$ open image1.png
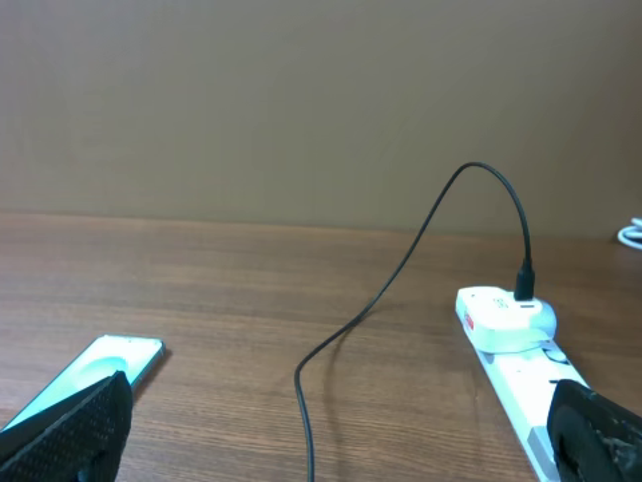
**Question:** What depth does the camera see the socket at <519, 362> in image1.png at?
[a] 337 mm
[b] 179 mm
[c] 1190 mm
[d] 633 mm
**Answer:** a

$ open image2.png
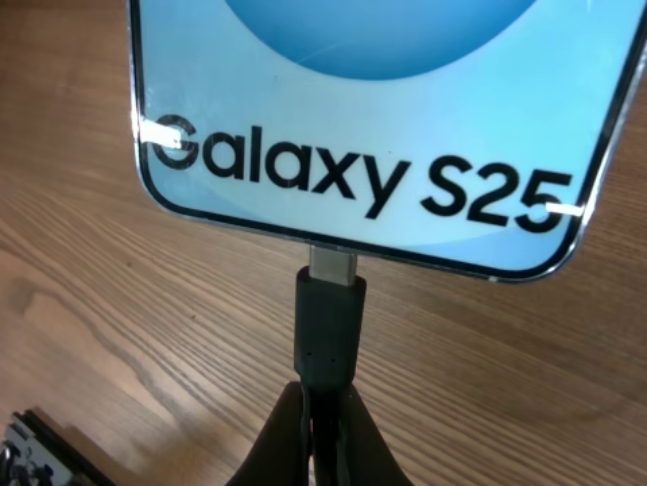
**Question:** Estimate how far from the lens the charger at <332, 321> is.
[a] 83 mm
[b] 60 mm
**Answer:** a

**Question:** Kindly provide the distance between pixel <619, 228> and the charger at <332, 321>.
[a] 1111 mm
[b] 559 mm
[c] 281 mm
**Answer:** c

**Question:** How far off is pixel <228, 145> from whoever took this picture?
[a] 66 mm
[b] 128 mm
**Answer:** a

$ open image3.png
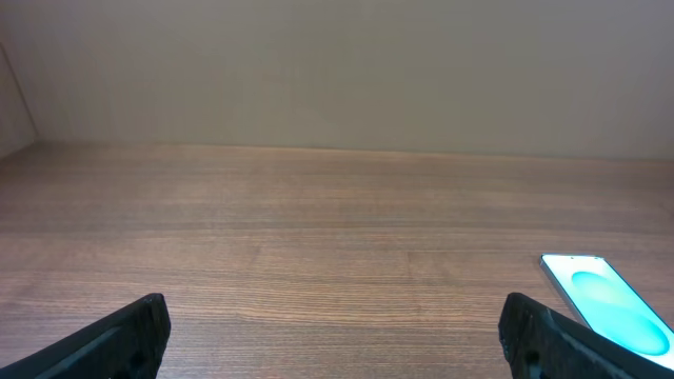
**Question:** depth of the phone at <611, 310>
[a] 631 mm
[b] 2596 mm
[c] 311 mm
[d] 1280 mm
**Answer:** c

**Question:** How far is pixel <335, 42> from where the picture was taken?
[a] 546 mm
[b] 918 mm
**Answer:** a

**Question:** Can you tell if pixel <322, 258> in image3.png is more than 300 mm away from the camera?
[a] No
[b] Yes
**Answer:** b

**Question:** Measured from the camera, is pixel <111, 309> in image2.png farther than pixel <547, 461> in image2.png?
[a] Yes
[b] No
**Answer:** a

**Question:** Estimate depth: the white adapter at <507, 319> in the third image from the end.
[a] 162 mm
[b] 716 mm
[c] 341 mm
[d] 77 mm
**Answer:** c

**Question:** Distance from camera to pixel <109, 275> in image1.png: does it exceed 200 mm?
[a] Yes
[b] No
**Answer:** a

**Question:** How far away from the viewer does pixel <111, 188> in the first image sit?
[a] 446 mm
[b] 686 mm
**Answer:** b

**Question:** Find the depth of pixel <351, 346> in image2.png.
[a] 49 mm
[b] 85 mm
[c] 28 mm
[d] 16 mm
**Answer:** b

